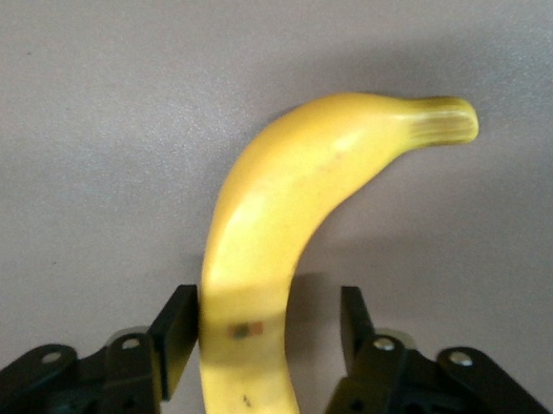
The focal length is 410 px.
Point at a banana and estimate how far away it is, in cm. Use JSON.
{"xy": [333, 143], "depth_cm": 13.9}
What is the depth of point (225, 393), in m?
0.143
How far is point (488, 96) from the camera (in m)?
0.158
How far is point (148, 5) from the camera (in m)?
0.167
